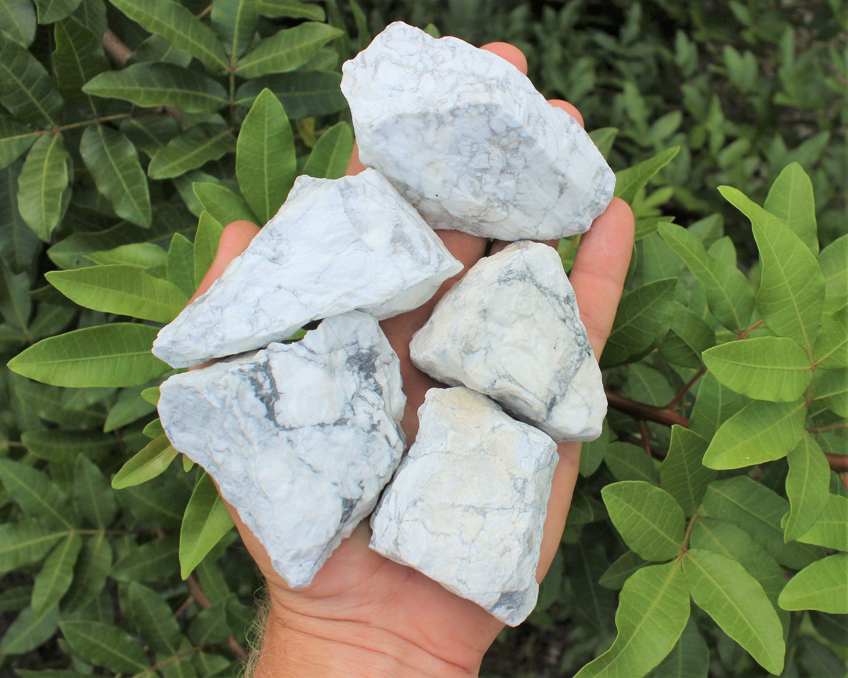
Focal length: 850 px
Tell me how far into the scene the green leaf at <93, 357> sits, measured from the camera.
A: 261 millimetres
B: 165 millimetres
A: 261 millimetres
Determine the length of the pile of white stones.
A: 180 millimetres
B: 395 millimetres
A: 180 millimetres
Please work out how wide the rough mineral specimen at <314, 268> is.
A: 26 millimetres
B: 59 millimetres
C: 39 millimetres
C: 39 millimetres
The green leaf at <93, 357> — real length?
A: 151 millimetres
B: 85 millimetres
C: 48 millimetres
C: 48 millimetres
